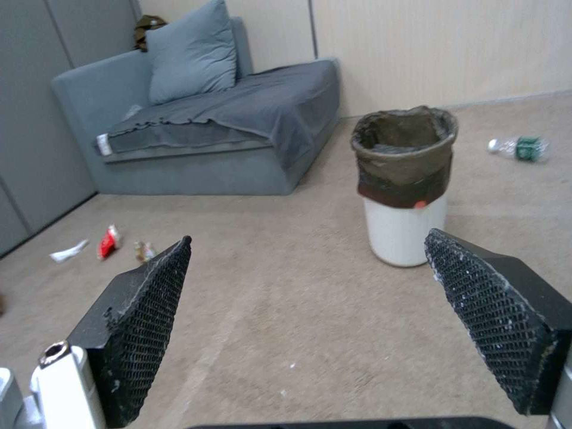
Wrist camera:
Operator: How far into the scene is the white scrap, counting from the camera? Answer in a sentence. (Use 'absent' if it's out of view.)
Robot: The white scrap has a depth from the camera of 1185 millimetres.
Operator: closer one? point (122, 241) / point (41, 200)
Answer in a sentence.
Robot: In this photo, of point (122, 241) and point (41, 200), the one closer to the camera is point (122, 241).
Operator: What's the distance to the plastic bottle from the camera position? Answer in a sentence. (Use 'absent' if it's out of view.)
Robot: The plastic bottle is at a depth of 953 millimetres.
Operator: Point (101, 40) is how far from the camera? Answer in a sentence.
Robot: Relative to the camera, point (101, 40) sits at a depth of 1741 millimetres.
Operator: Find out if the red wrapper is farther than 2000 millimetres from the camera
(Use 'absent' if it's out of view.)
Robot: no
